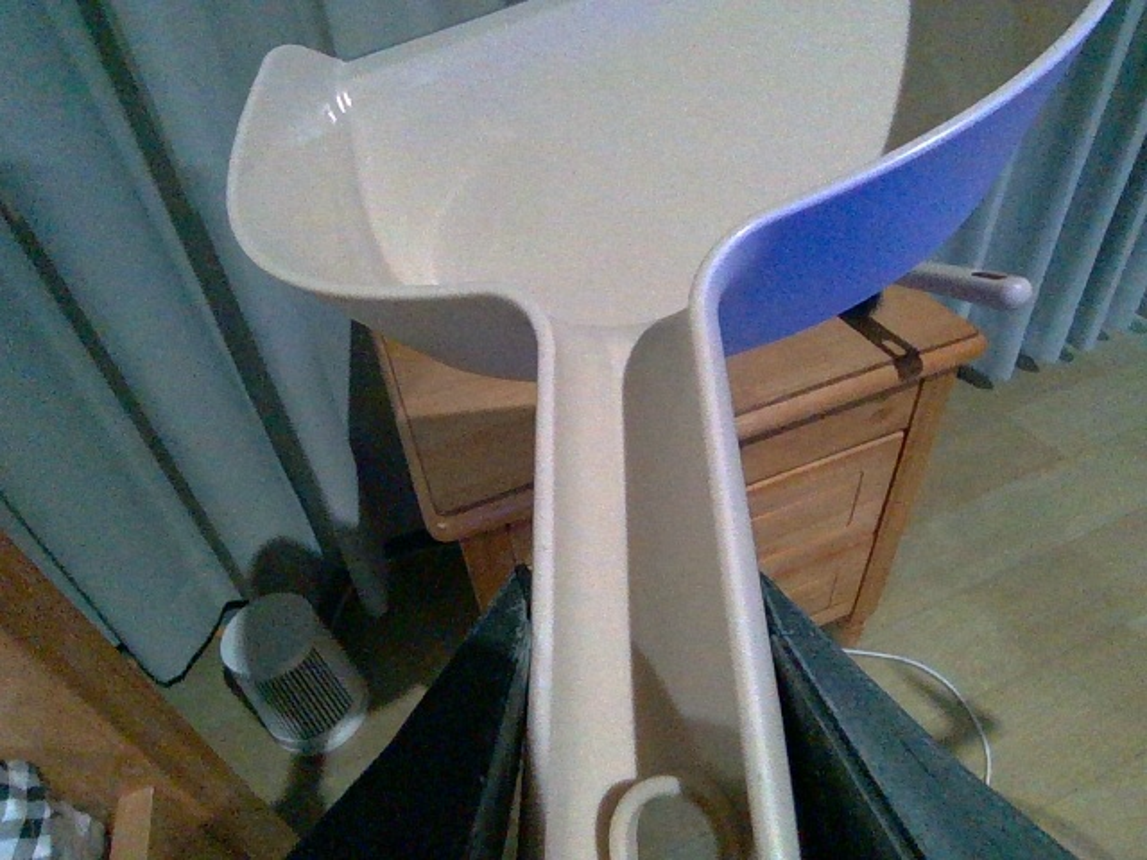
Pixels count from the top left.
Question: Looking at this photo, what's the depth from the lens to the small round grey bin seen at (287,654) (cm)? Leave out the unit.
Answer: 81.9

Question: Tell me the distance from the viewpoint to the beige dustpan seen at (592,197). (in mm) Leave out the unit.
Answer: 218

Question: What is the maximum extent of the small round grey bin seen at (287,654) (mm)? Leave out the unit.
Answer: 212

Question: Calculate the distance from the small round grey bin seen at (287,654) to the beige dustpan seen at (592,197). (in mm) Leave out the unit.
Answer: 759

